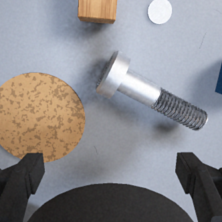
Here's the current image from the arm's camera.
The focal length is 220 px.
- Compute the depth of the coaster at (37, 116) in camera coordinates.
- About 0.204 meters.
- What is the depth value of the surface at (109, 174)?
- 0.229 meters from the camera.
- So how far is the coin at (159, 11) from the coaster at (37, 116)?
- That's roughly 0.140 meters.
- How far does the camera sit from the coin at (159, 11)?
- It's about 0.187 meters away.
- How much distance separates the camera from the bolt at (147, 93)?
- It's about 0.178 meters away.
